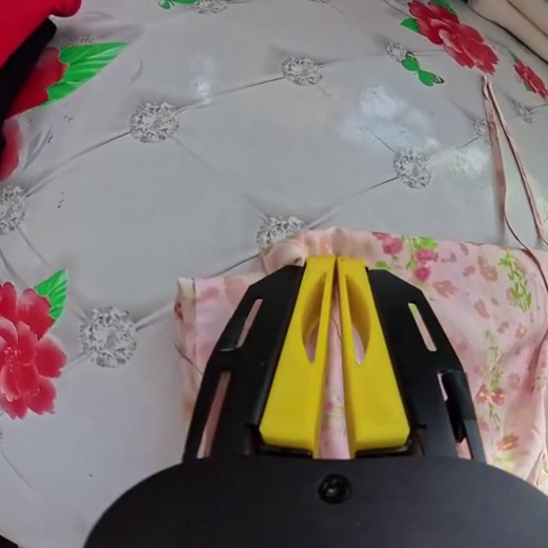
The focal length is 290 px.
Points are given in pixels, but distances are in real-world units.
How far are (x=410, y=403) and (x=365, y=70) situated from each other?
0.833ft

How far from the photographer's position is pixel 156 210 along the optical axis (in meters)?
0.165

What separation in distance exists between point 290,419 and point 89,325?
0.134 m

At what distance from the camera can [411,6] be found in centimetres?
24.4

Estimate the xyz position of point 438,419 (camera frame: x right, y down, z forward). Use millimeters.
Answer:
(37, 35, 58)

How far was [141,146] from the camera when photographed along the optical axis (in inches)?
6.67

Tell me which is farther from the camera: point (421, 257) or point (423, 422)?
point (421, 257)

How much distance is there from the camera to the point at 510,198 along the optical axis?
0.205m

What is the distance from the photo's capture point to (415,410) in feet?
0.201

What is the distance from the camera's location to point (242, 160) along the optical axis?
0.580 feet

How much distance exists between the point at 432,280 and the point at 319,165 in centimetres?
10.6

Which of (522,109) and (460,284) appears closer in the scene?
(460,284)

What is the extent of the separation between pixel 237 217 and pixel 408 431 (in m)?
0.142

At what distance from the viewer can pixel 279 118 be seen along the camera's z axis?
18.6cm

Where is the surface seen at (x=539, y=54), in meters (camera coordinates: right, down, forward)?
(0.439, -0.391, 0.279)

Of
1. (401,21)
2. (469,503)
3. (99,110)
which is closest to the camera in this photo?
(469,503)

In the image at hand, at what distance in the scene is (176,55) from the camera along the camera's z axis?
18.3 cm

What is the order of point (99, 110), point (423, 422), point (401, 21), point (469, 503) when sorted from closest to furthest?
1. point (469, 503)
2. point (423, 422)
3. point (99, 110)
4. point (401, 21)

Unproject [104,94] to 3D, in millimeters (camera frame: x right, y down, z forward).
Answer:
(-127, -121, 171)

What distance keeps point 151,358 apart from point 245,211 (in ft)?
0.315

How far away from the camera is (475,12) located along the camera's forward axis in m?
0.273

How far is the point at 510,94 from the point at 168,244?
1.346 ft

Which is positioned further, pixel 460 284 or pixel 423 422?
pixel 460 284
